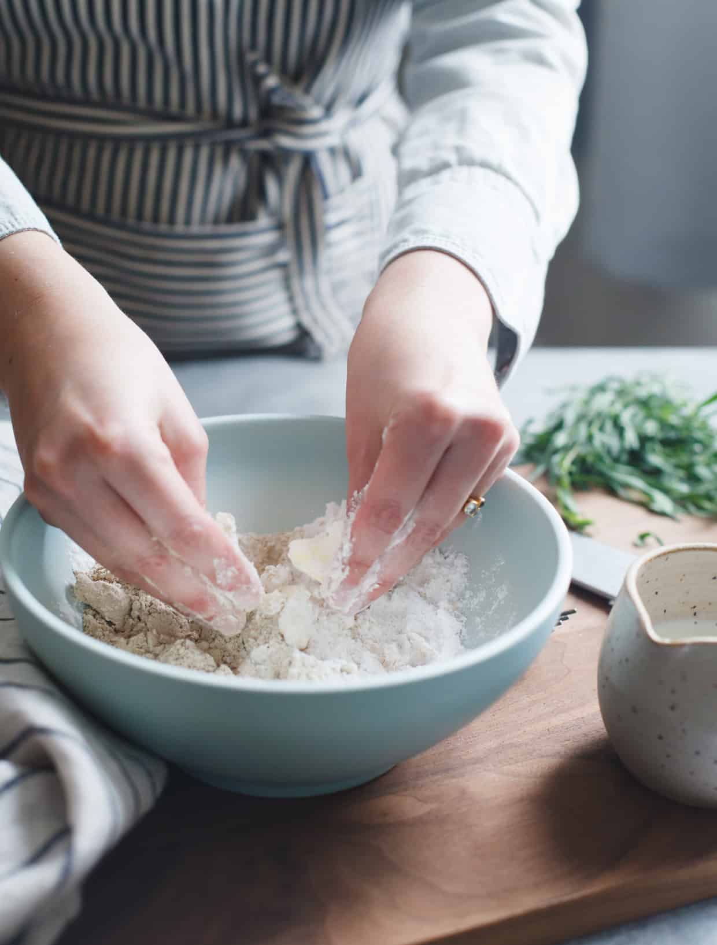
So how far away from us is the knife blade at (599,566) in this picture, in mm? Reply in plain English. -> Seen from the camera, the knife blade at (599,566) lies at a depth of 733 mm.
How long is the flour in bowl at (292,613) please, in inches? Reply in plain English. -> In real life, the flour in bowl at (292,613) is about 6.6 in long.
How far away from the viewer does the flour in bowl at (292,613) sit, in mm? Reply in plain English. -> The distance from the camera to the flour in bowl at (292,613) is 611 mm.
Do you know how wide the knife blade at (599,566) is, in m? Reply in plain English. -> A grasp on the knife blade at (599,566) requires a jaw opening of about 0.038 m.
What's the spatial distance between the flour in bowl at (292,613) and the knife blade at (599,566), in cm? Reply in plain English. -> Measured point to point, the flour in bowl at (292,613) and the knife blade at (599,566) are 19.7 cm apart.
